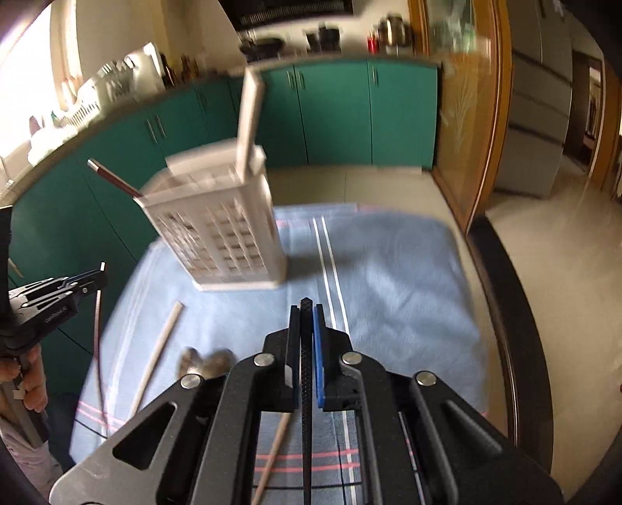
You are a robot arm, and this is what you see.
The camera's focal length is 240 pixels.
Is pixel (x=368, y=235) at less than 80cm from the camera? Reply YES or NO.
YES.
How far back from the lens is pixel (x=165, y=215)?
22.6cm.
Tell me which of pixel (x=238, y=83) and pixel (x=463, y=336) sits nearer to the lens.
Pixel (x=463, y=336).
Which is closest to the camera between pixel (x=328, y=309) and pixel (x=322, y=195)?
Pixel (x=328, y=309).
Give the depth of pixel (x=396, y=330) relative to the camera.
24.2cm.
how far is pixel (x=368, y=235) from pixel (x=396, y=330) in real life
14.6cm.
